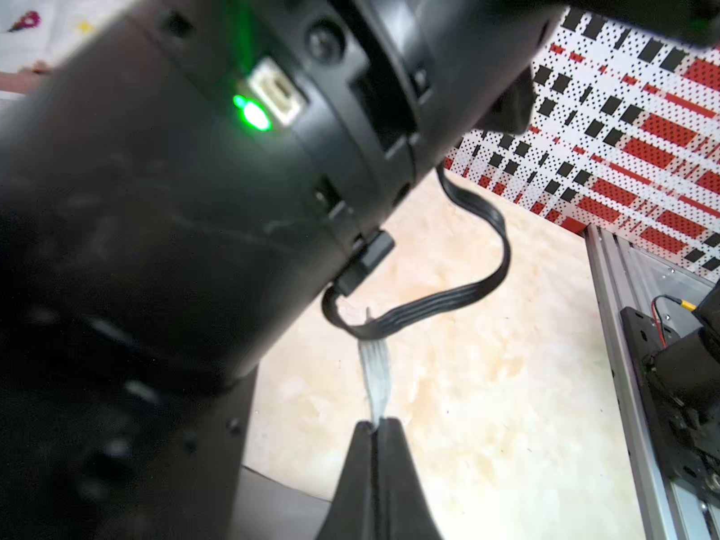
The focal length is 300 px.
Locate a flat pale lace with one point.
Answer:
(374,370)

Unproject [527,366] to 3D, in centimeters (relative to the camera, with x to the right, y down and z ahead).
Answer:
(16.0, 8.6, 28.3)

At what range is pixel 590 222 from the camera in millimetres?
525

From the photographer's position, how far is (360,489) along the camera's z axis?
6.7cm

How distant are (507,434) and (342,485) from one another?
0.717ft

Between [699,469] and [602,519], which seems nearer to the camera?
[602,519]

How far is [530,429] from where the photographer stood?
0.795 ft

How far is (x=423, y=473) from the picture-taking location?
204 millimetres

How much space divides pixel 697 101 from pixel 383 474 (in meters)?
0.61

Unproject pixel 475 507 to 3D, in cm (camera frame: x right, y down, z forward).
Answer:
(7.6, 14.6, 19.7)

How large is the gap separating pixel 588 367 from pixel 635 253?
31.7 cm

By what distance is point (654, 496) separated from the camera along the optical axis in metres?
0.23

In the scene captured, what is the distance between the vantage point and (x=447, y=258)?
35.9 cm

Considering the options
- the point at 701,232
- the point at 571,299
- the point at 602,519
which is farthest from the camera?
the point at 701,232

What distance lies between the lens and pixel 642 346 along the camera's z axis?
1.069ft

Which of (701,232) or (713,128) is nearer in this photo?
(713,128)

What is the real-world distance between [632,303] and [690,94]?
27.7cm

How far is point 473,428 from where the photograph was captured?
0.23m
